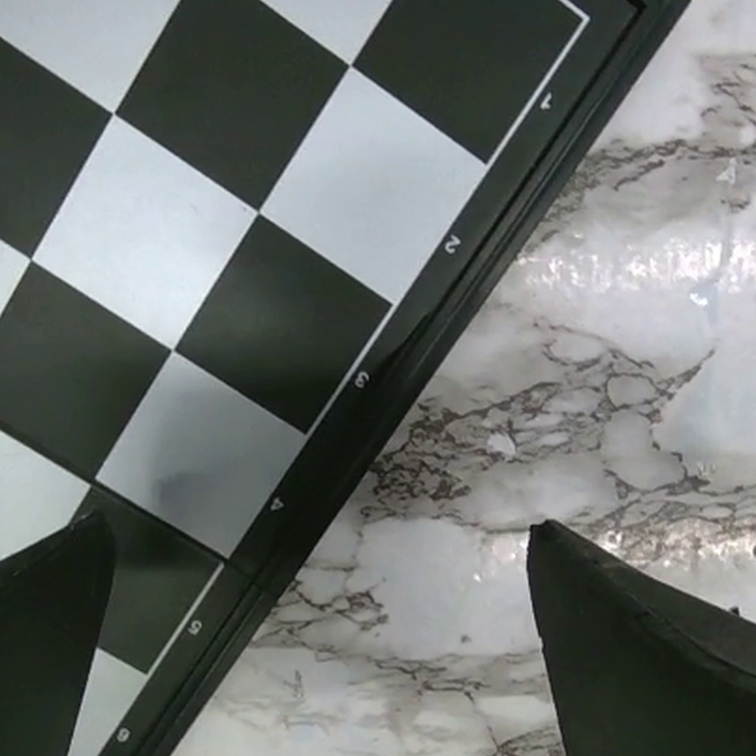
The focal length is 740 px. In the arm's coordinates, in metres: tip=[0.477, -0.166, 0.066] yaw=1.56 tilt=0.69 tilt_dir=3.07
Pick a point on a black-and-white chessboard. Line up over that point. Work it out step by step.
Black-and-white chessboard: at (108, 245)
Going straight down, the gripper lands at: (317, 503)
Offset right in the picture ≈ -0.045 m
Offset up in the picture ≈ 0.059 m
Picture right, in the arm's axes = (cos(yaw), sin(yaw)) = (cos(1.56), sin(1.56)) = (0.011, 1.000)
Picture up, in the arm's axes = (-sin(yaw), cos(yaw)) = (-1.000, 0.011)
Move = offset right * picture right + offset up * picture up = -0.045 * (0.011, 1.000) + 0.059 * (-1.000, 0.011) = (-0.059, -0.044) m
Target = tip + move = (0.477, -0.166) + (-0.059, -0.044) = (0.418, -0.210) m
Distance to move = sqrt((-0.059)^2 + (-0.044)^2) = 0.074 m
Lined up to begin with (within 0.02 m)? 0.074 >= 0.02, so no
